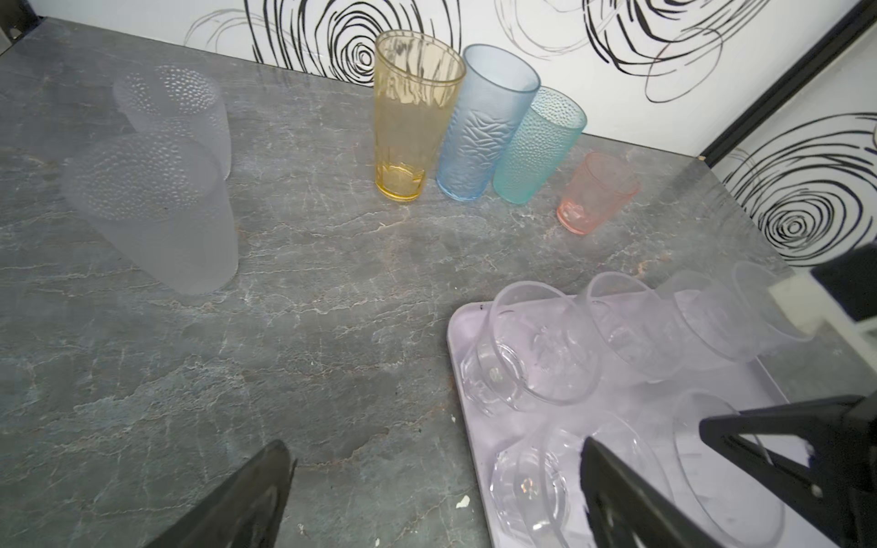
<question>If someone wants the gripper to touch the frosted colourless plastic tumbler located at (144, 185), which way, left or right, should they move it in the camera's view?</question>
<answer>Left.</answer>
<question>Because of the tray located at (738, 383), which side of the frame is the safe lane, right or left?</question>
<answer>Left.</answer>
